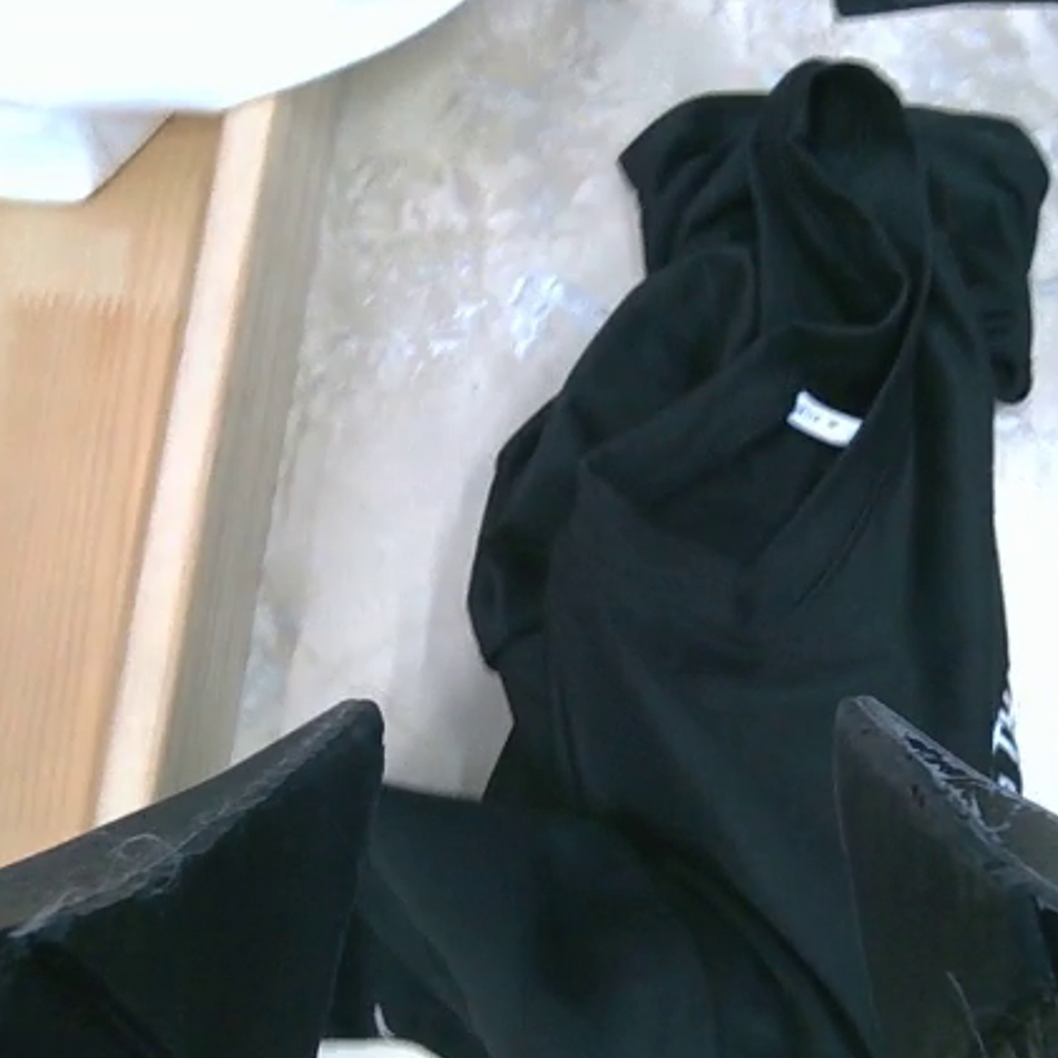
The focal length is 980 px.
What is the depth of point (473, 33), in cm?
35.6
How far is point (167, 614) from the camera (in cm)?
26.9
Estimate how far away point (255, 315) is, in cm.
29.4
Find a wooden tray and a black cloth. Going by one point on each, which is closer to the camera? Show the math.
Wooden tray: pixel (71, 375), depth ≈ 32.3 cm
Black cloth: pixel (702, 574), depth ≈ 26.1 cm
Comparison: 26.1 < 32.3
Closer: black cloth
